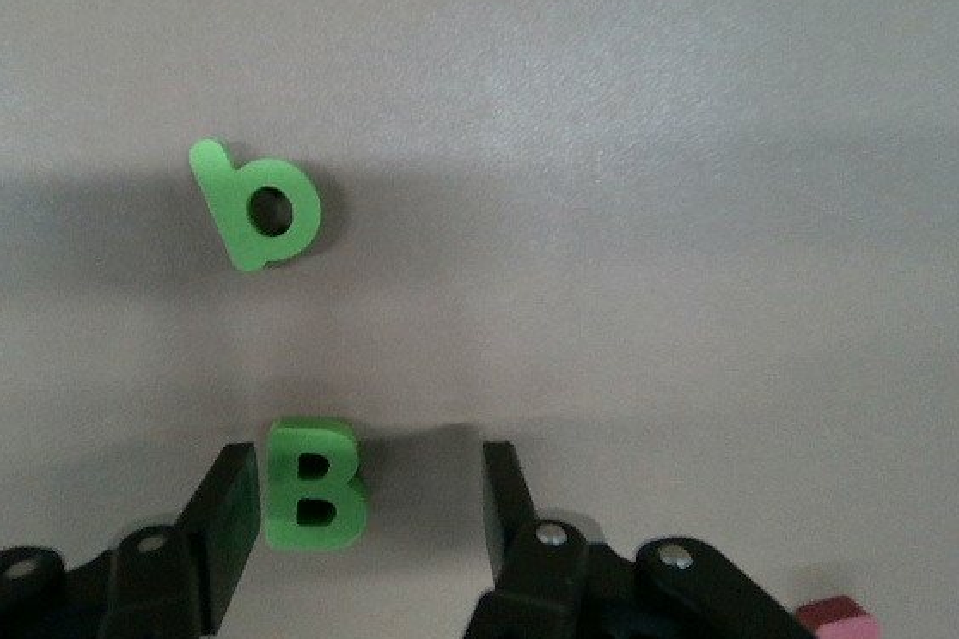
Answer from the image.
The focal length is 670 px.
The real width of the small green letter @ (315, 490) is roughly 0.9in.
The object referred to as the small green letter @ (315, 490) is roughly 1.3in long.
